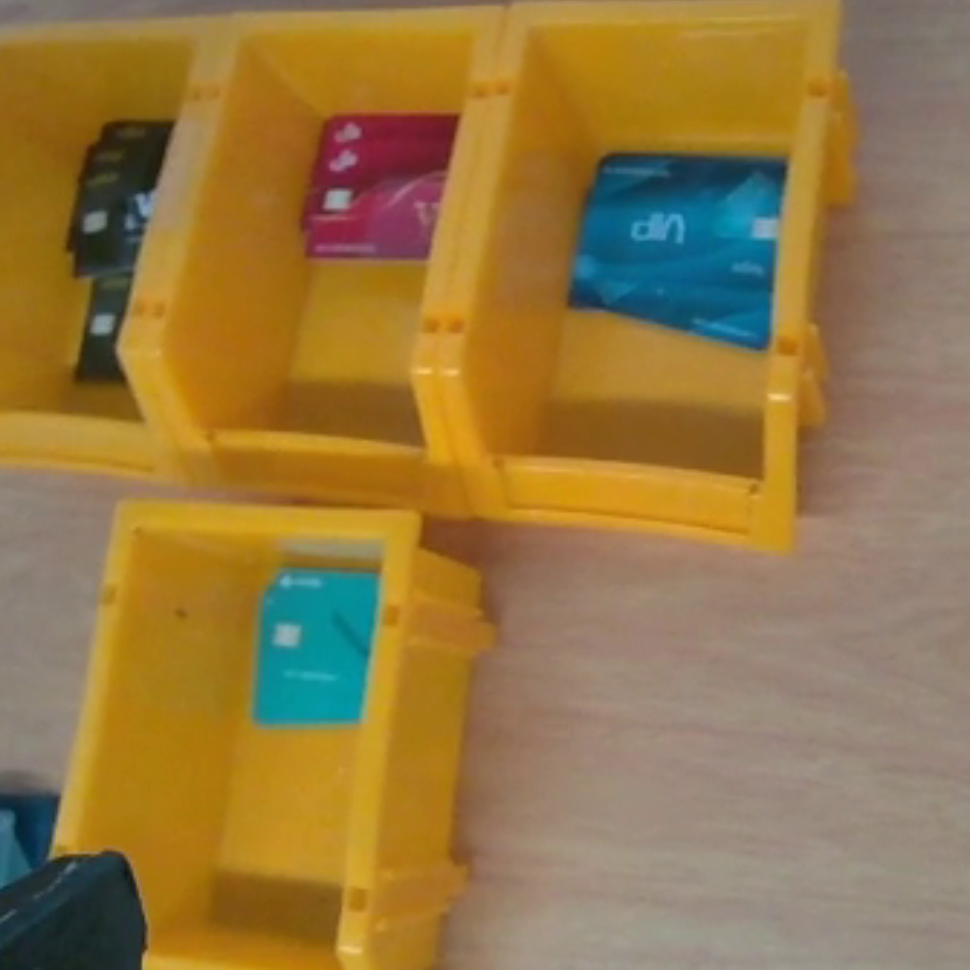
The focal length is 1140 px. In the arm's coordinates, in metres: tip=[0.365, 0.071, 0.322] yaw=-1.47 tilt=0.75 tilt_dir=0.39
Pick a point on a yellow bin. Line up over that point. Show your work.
Yellow bin: pixel (288, 852)
Spot straight below the gripper: (896, 844)
Offset right in the image ≈ -0.231 m
Offset up in the image ≈ -0.007 m
Image right, in the arm's axes = (cos(yaw), sin(yaw)) = (cos(-1.47), sin(-1.47)) = (0.101, -0.995)
Image up, in the arm's axes = (-sin(yaw), cos(yaw)) = (0.995, 0.101)
Move = offset right · image right + offset up · image up = -0.231 · (0.101, -0.995) + (-0.007) · (0.995, 0.101) = (-0.030, 0.229) m
Target = tip + move = (0.365, 0.071) + (-0.030, 0.229) = (0.335, 0.300) m
Distance to move = √((-0.030)² + 0.229²) = 0.231 m
Lined up already (within 0.02 m)? 0.231 ≥ 0.02, so no
